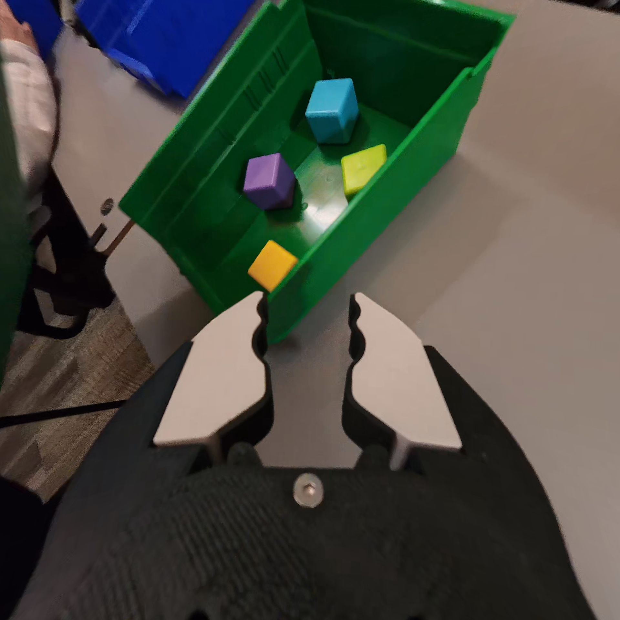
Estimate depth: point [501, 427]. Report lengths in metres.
0.067 m
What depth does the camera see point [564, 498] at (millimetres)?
184 mm
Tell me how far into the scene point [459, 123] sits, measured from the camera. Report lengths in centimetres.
20.6 cm
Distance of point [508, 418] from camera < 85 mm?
no
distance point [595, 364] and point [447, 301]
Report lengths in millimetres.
107 mm
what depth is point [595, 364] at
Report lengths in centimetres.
19.0 cm
